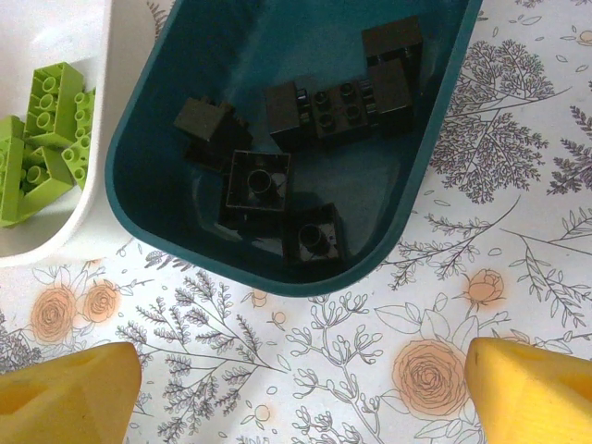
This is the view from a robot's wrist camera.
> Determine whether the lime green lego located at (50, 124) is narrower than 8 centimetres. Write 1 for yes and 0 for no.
1
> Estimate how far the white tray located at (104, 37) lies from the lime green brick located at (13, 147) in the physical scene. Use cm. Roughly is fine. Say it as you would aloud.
Eleven centimetres
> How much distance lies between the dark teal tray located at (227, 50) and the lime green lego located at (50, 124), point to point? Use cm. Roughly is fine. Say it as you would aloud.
Fifteen centimetres
